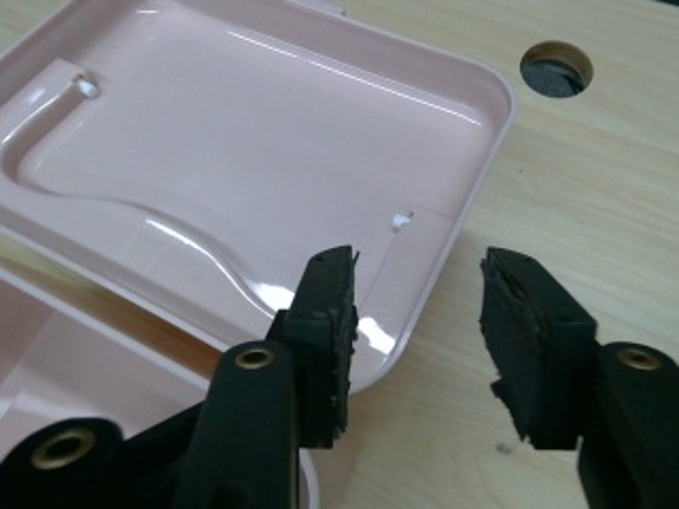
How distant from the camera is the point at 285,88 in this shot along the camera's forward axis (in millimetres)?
227

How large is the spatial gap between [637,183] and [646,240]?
38mm

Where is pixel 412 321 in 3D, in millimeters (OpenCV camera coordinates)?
(24, 22, 149)

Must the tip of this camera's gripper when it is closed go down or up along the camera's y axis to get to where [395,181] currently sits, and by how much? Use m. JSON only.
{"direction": "up", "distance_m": 0.038}

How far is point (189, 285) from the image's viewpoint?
0.177 meters

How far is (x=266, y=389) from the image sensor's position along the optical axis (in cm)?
6.4

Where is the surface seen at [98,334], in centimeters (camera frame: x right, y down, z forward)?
(-14.3, 4.7, 28.7)

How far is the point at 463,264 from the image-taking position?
0.888ft

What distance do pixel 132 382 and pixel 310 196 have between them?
163 mm

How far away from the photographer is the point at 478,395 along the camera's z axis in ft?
0.806

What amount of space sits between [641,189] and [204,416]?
0.299m

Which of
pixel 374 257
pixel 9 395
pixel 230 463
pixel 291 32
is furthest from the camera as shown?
pixel 9 395

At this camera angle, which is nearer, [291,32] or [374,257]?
[374,257]

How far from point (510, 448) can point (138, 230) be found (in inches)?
8.14

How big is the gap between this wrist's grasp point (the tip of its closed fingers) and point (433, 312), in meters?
0.159

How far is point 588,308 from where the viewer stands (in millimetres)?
251

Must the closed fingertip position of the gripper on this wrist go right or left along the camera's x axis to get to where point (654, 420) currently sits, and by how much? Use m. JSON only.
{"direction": "right", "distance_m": 0.020}

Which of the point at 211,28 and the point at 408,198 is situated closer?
the point at 408,198

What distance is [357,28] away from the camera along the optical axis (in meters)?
0.214

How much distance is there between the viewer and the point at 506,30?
323 mm

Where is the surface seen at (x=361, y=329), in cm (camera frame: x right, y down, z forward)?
(0.8, 2.6, 16.1)

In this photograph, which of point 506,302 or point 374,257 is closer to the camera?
point 506,302

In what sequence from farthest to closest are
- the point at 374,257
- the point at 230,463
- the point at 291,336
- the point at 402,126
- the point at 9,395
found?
the point at 9,395 → the point at 402,126 → the point at 374,257 → the point at 291,336 → the point at 230,463

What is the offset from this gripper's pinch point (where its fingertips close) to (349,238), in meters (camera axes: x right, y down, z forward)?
(-0.014, -0.013, 0.076)

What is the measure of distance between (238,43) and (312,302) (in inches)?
8.11

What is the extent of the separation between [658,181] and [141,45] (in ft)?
1.010

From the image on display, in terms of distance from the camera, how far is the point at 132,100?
230 millimetres
